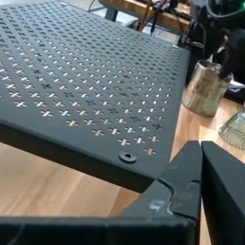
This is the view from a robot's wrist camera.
Prompt: I want to know how far the surface at (22,118) is from the surface at (204,123).
A: 98.2 cm
B: 47.8 cm
Response: B

Prompt: Checking: how far is the surface at (22,118) from my camera right now?
A: 9.0 cm
B: 18.1 cm
C: 2.2 cm
D: 4.4 cm
Response: B

Prompt: Quick one: depth of the surface at (51,185)?
A: 35.7 cm
B: 91.2 cm
C: 22.3 cm
D: 57.0 cm
Response: A

Prompt: For this image, is the camera closer to the surface at (204,123) or not, when compared with the surface at (155,47)?
A: Yes
B: No
Response: B

Prompt: The surface at (85,63) is how far from the camera?
A: 51.0 cm
B: 96.1 cm
C: 27.0 cm
D: 181.2 cm
Response: C

Prompt: is the surface at (183,6) closer than 70 cm to the camera
A: Yes
B: No
Response: B

Prompt: How far into the scene is the surface at (64,62), counting from the camera?
A: 25.8 cm
B: 161.2 cm
C: 47.5 cm
D: 87.5 cm
Response: A

